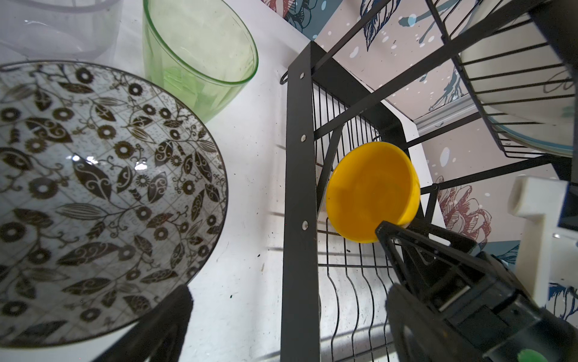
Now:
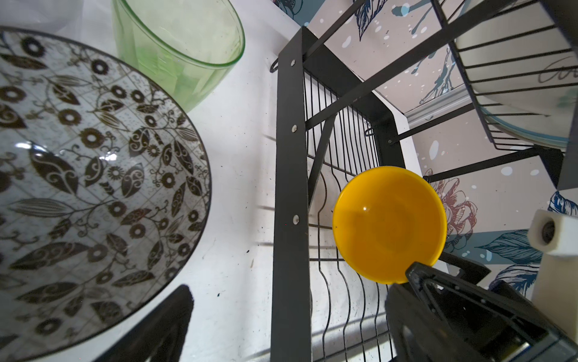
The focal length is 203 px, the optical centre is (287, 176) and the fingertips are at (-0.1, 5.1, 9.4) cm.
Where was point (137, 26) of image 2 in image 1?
[166, 51]
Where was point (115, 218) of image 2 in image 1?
[141, 222]
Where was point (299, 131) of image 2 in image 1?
[307, 141]
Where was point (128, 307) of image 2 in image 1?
[156, 301]
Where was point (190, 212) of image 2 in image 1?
[208, 217]
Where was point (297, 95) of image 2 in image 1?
[306, 106]
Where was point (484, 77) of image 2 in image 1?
[489, 88]
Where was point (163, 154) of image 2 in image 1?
[184, 163]
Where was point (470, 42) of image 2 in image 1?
[473, 56]
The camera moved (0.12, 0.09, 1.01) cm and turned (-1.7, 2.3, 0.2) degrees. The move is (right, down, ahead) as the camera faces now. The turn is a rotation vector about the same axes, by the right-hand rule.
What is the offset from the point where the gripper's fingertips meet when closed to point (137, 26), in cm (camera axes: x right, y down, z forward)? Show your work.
In image 1: (166, 51)
Lens distortion: small
Without the rotation = (166, 51) rotated by (1.7, -2.3, -0.2) degrees = (152, 40)
Parallax in x = 152 - 137 = 15 px
Pixels from centre = 152 - 287 = -135 px
Depth = (focal length × move right - pixels from centre × move ahead) / parallax = (203 × 0.12 - (-135) × 1.01) / 15 = (24.36 - (-136.35)) / 15 = 160.71 / 15 = 10.7 cm
Right of the camera ≈ -7.9 cm
Down from the camera ≈ -7.4 cm
From the fingertips = (right, down, depth) - fingertips = (-7.9, -7.4, 10.7) - (-0.1, 5.1, 9.4) = (-7.8, -12.5, 1.3) cm
Is that point where the fingertips would close? no
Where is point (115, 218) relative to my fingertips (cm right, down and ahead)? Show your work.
In image 1: (141, 222)
Lens distortion: small
Without the rotation = (141, 222) rotated by (1.7, -2.3, -0.2) degrees = (129, 218)
Parallax in x = 129 - 115 = 14 px
Pixels from centre = 129 - 287 = -158 px
Depth = (focal length × move right - pixels from centre × move ahead) / parallax = (203 × 0.12 - (-158) × 1.01) / 14 = (24.36 - (-159.58)) / 14 = 183.94 / 14 = 13.1 cm
Right of the camera ≈ -11.2 cm
Down from the camera ≈ 2.5 cm
From the fingertips = (right, down, depth) - fingertips = (-11.2, 2.5, 13.1) - (-0.1, 5.1, 9.4) = (-11.1, -2.6, 3.7) cm
Is that point where the fingertips would close? no
